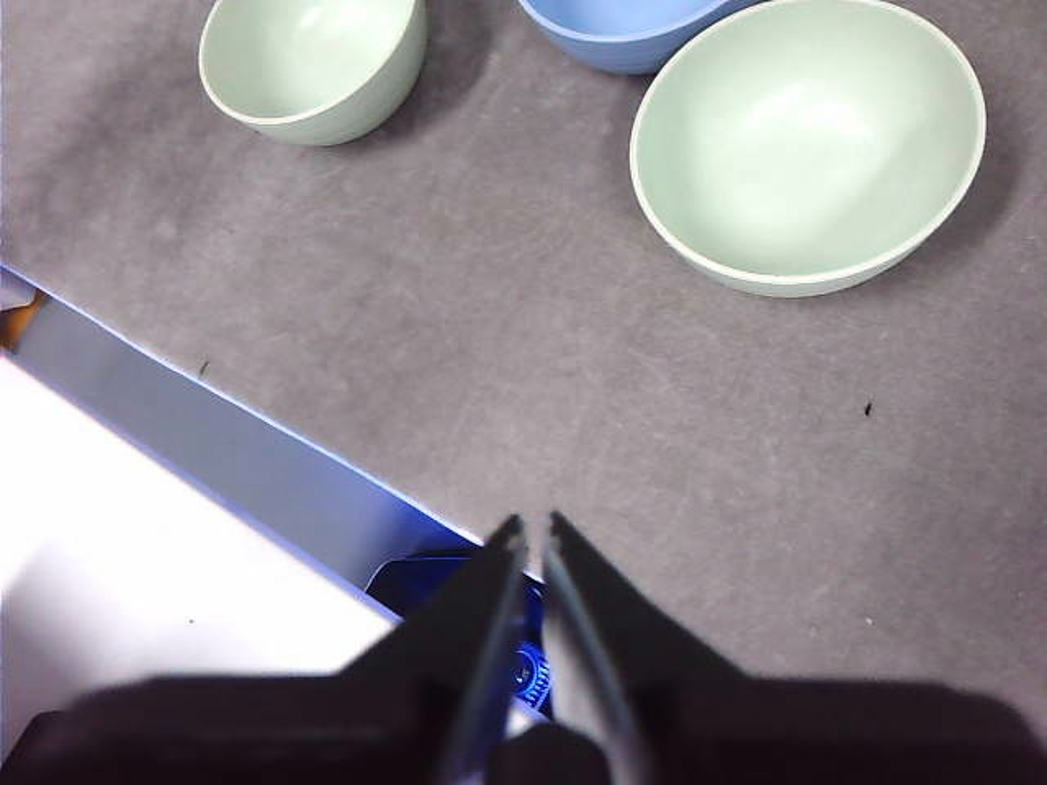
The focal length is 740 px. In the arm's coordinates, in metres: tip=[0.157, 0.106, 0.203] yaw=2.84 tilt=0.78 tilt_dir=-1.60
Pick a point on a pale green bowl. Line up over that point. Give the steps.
Pale green bowl: at (310, 64)
Going straight down, the gripper lands at: (652, 614)
Offset right in the picture ≈ -0.193 m
Offset up in the picture ≈ 0.328 m
Picture right, in the arm's axes = (cos(yaw), sin(yaw)) = (cos(2.84), sin(2.84)) = (-0.955, 0.297)
Picture up, in the arm's axes = (-sin(yaw), cos(yaw)) = (-0.297, -0.955)
Move = offset right × picture right + offset up × picture up = -0.193 × (-0.955, 0.297) + 0.328 × (-0.297, -0.955) = (0.087, -0.371) m
New position = tip + move = (0.157, 0.106) + (0.087, -0.371) = (0.244, -0.265) m
Length of the move = √(0.087² + (-0.371)²) = 0.381 m
Lined up before the move (within 0.02 m)? 0.381 ≥ 0.02, so no
